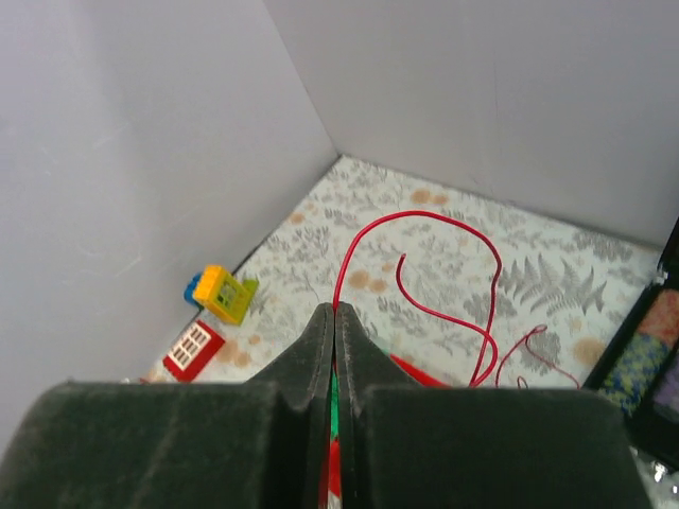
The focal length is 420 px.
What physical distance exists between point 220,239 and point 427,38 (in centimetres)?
53.7

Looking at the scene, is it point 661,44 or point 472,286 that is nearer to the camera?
point 661,44

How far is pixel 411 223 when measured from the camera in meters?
0.76

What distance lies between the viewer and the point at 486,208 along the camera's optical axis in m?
0.71

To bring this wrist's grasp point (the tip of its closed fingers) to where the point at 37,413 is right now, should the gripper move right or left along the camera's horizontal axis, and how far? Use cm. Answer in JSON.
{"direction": "left", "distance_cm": 2.2}

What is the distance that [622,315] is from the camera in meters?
0.54

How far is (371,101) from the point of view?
2.355ft

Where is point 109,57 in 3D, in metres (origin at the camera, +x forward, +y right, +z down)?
(0.590, -0.329, -0.288)

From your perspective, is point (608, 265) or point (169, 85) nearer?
point (608, 265)

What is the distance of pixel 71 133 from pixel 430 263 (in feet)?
1.90

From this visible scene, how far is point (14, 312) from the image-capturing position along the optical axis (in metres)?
0.63

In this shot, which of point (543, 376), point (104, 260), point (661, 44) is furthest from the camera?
point (104, 260)

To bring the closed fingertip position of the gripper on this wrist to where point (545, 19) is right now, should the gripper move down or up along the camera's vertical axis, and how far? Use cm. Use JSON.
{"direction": "up", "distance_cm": 26.9}

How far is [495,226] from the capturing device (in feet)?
2.25

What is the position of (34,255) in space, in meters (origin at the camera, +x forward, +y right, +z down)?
(0.627, -0.465, -0.006)

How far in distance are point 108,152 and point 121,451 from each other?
724mm

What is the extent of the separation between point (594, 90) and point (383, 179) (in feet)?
1.44

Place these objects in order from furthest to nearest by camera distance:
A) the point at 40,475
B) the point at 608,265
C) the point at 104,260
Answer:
the point at 104,260 → the point at 608,265 → the point at 40,475

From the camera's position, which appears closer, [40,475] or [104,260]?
[40,475]

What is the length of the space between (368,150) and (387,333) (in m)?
0.40

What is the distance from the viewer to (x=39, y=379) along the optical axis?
691 mm

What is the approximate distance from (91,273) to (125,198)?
0.456 ft

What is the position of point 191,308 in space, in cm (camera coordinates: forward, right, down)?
(87.1, -31.1, 10.2)

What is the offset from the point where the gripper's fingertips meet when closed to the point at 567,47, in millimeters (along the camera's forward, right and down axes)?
(288, 242, -244)

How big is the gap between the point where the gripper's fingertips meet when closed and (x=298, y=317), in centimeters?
58.5

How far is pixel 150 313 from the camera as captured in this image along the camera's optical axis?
805 mm

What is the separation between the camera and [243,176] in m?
0.82
